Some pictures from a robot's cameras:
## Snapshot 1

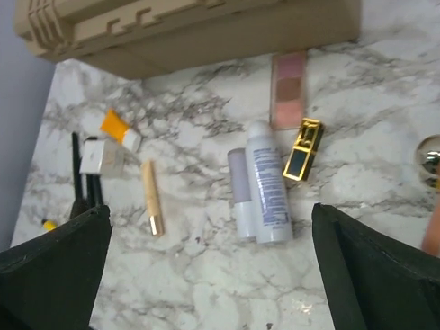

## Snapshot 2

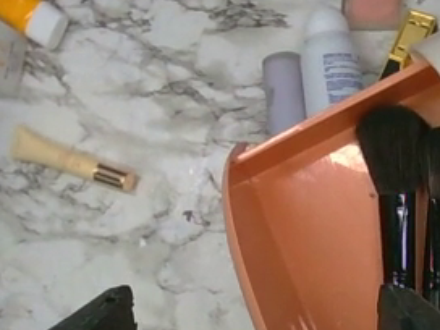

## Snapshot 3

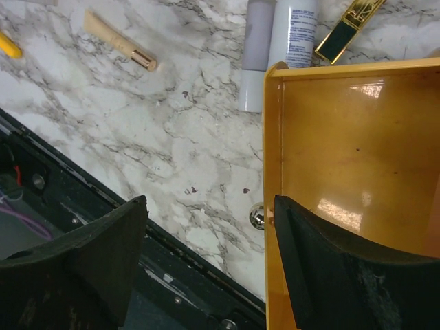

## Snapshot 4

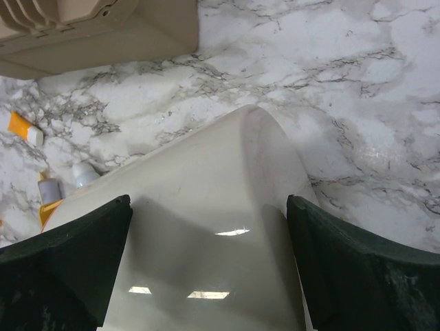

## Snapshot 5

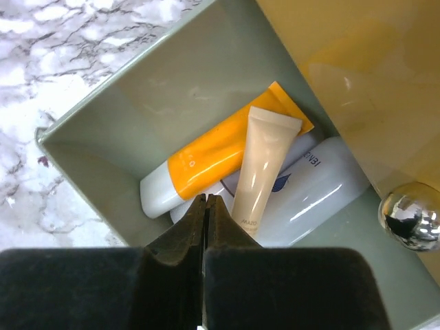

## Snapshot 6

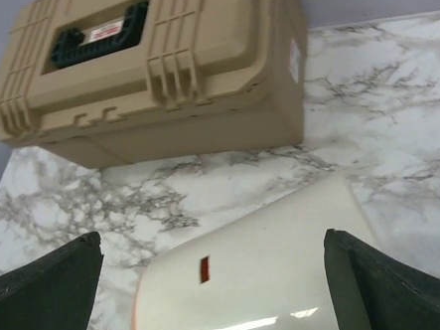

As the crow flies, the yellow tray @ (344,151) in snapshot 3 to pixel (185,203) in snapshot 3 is 254 mm.
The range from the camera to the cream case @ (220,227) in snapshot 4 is 131 mm.
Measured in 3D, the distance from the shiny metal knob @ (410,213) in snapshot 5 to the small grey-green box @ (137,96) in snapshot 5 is 129 mm.
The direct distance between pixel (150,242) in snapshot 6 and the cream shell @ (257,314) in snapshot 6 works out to 405 mm.
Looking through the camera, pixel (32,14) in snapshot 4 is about 242 mm away.
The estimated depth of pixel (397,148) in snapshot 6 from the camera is 472 mm.
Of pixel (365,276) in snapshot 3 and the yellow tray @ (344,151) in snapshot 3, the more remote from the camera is the yellow tray @ (344,151) in snapshot 3.
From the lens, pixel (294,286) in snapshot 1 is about 422 mm away.
